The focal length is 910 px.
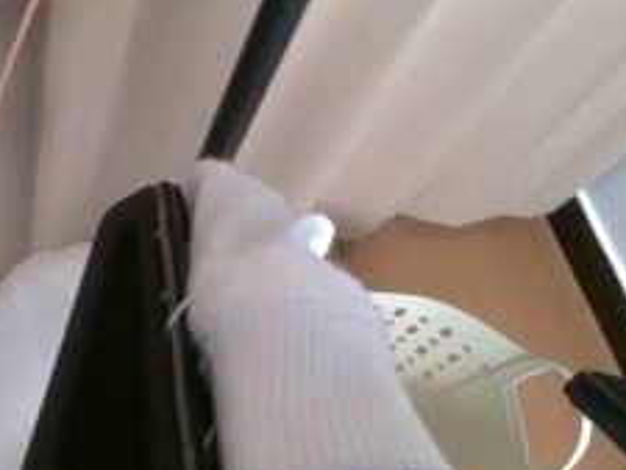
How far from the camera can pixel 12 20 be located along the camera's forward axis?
28.56 inches

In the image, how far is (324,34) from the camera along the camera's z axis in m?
0.961

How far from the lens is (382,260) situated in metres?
1.659

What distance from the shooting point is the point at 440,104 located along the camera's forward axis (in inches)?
47.65

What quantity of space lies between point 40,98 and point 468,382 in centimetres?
76.6

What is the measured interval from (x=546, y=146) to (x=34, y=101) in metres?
0.866

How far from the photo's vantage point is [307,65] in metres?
1.010

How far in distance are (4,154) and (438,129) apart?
0.616 metres

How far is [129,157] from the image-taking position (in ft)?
3.550

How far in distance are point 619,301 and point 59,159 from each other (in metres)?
1.092

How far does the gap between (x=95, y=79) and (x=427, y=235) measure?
97.6 cm

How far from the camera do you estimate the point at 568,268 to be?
1.775m

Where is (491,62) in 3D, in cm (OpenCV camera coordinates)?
(20.3, -20.4, 114.4)

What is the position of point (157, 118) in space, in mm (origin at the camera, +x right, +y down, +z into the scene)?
(-176, -132, 1013)

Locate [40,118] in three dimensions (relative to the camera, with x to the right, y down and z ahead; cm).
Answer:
(-26.0, -11.3, 84.1)

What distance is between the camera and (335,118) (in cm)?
112.5

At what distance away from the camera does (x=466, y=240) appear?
1.736 metres
